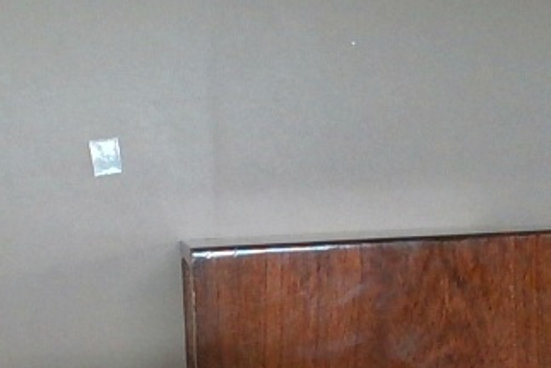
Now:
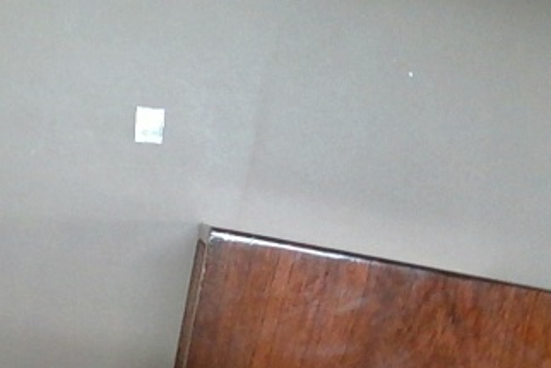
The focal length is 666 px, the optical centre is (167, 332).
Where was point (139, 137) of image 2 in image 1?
[98, 171]
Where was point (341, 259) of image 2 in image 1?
[330, 249]
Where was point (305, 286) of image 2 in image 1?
[300, 285]
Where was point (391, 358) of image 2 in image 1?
[404, 337]
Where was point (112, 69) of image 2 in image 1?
[56, 110]
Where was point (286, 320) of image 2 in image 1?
[289, 325]
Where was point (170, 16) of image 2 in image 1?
[101, 44]
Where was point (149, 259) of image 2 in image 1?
[138, 288]
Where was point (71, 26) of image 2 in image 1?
[5, 78]
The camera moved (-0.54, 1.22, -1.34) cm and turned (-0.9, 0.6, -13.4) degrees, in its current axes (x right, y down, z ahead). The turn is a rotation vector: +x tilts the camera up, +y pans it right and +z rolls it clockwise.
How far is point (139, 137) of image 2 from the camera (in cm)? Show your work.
Same point in image 1: (98, 171)
Lens distortion: small
Without the rotation = (98, 171) rotated by (0.9, -0.6, 13.4) degrees = (131, 147)
Disparity in y = 147 - 137 = 10 px
Pixels from centre = 147 - 332 = -185 px
Depth = (focal length · move down - pixels from centre · move ahead) / disparity = (666 · 1.22 - (-185) · (-1.34)) / 10 = (812.52 - 247.9) / 10 = 564.62 / 10 = 56.5 cm
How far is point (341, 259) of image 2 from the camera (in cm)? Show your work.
Same point in image 1: (330, 249)
Lens distortion: small
Without the rotation = (330, 249) rotated by (0.9, -0.6, 13.4) degrees = (339, 278)
Disparity in y = 278 - 259 = 19 px
Pixels from centre = 278 - 332 = -54 px
Depth = (focal length · move down - pixels from centre · move ahead) / disparity = (666 · 1.22 - (-54) · (-1.34)) / 19 = (812.52 - 72.36) / 19 = 740.16 / 19 = 39.0 cm
